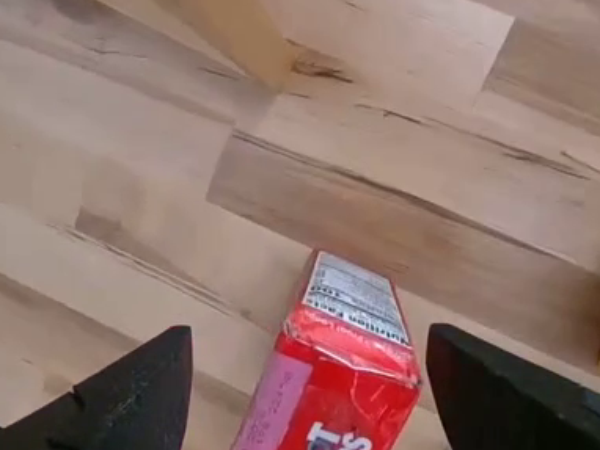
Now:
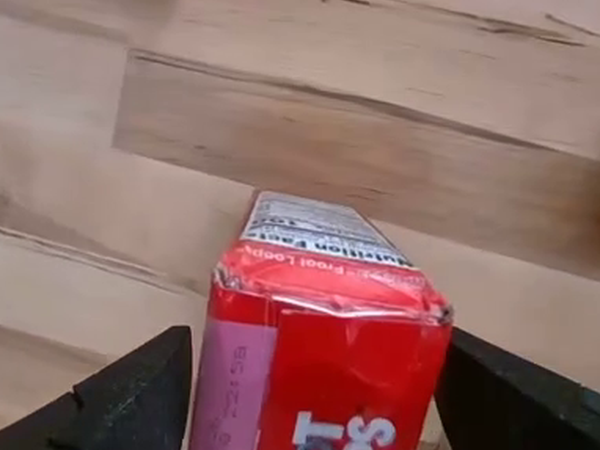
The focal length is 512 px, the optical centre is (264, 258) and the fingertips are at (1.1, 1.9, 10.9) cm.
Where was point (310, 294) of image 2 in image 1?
[338, 350]
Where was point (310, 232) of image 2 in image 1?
[348, 305]
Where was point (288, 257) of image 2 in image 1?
[329, 323]
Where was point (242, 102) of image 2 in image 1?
[310, 182]
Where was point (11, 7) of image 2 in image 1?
[150, 87]
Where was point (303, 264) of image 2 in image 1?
[338, 329]
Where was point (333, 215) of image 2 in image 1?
[369, 289]
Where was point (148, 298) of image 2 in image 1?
[210, 318]
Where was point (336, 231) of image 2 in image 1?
[366, 307]
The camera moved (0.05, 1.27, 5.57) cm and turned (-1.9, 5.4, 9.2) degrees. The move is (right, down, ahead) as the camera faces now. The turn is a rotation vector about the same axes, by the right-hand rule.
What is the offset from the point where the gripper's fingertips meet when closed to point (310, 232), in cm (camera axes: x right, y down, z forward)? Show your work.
In image 1: (348, 305)
Lens distortion: small
With the camera's turn undone = (348, 305) rotated by (1.9, -5.4, -9.2) degrees = (304, 278)
Parallax in y = 278 - 232 = 46 px
Pixels from centre = 278 - 258 = 20 px
Depth = (focal length × move down - pixels from centre × move ahead) / parallax = (512 × 1.27 - 20 × 5.57) / 46 = (650.24 - 111.4) / 46 = 538.84 / 46 = 11.7 cm
Right of the camera = (x - centre x) × depth / focal length = (310 - 264) × 11.7 / 512 = 1.1 cm
Down from the camera = (y - centre y) × depth / focal length = (232 - 258) × 11.7 / 512 = -0.6 cm
From the fingertips = (right, down, depth) - fingertips = (1.1, -0.6, 11.7) - (1.1, 1.9, 10.9) = (0.0, -2.5, 0.8) cm
Between the fingers? no
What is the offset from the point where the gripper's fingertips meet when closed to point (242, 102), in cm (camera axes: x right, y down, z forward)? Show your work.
In image 1: (310, 182)
Lens distortion: small
With the camera's turn undone = (310, 182) rotated by (1.9, -5.4, -9.2) degrees = (248, 162)
Parallax in y = 162 - 102 = 60 px
Pixels from centre = 162 - 258 = -96 px
Depth = (focal length × move down - pixels from centre × move ahead) / parallax = (512 × 1.27 - (-96) × 5.57) / 60 = (650.24 - (-534.72)) / 60 = 1184.96 / 60 = 19.7 cm
Right of the camera = (x - centre x) × depth / focal length = (242 - 264) × 19.7 / 512 = -0.8 cm
Down from the camera = (y - centre y) × depth / focal length = (102 - 258) × 19.7 / 512 = -6.0 cm
From the fingertips = (right, down, depth) - fingertips = (-0.8, -6.0, 19.7) - (1.1, 1.9, 10.9) = (-1.9, -7.9, 8.8) cm
Between the fingers? no
